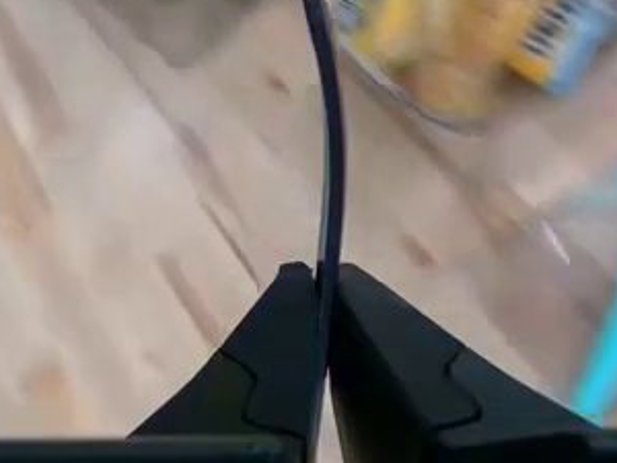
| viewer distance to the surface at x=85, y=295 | 42 centimeters |
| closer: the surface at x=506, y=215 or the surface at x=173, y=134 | the surface at x=506, y=215 |
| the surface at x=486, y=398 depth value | 7 centimeters |
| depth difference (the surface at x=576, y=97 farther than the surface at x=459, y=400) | 29 centimeters |
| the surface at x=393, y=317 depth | 9 centimeters |
